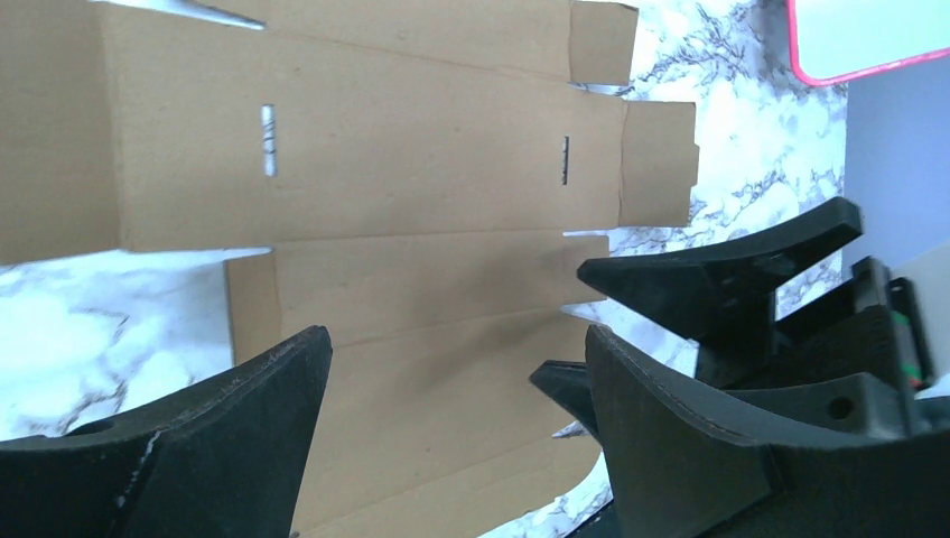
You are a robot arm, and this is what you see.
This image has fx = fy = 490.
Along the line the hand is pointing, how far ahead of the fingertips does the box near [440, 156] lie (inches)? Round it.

5 in

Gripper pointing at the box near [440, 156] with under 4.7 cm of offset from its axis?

yes

